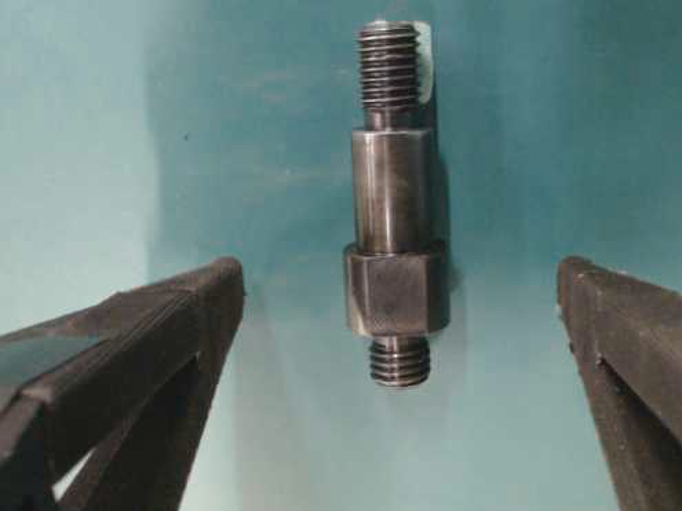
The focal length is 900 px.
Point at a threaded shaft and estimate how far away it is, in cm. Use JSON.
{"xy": [398, 358], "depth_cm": 16.9}
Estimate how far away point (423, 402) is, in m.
0.186
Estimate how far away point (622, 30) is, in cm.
16.8
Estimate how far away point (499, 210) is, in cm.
17.6
